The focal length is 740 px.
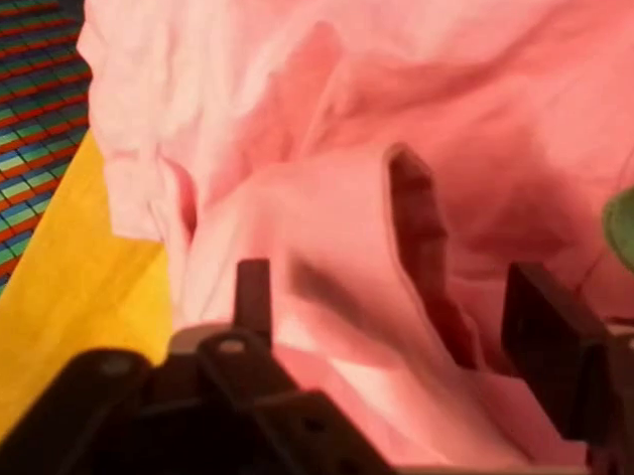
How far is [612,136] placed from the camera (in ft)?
0.746

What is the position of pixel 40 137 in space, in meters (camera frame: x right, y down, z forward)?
(-0.404, -0.147, 1.045)

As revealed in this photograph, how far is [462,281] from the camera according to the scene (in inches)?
9.80

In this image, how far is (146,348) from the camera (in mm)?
395

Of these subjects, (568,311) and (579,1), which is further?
(579,1)

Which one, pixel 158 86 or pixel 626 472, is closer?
pixel 626 472

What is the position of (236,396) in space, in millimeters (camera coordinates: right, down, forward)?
(-11, 22, 103)

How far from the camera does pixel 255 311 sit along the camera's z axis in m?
0.139

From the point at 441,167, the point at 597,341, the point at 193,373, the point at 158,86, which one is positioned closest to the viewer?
the point at 193,373

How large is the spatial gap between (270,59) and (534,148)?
9.9cm

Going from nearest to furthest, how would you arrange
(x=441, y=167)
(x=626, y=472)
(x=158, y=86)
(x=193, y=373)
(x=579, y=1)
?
(x=626, y=472)
(x=193, y=373)
(x=579, y=1)
(x=441, y=167)
(x=158, y=86)

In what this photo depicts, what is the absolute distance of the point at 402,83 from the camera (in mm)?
252

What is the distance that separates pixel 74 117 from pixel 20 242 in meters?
0.268

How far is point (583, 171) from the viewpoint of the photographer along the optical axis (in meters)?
0.231

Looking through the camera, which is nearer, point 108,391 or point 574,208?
point 108,391

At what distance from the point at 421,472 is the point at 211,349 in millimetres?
37

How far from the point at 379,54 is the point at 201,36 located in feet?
0.252

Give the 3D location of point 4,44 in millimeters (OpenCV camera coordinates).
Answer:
(-491, -304, 1114)

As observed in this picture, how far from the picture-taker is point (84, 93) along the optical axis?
1.154 metres

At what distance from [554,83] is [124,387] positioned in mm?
176

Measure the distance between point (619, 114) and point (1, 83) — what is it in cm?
102.6

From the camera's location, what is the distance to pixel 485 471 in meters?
0.101

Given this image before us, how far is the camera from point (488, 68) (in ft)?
0.789
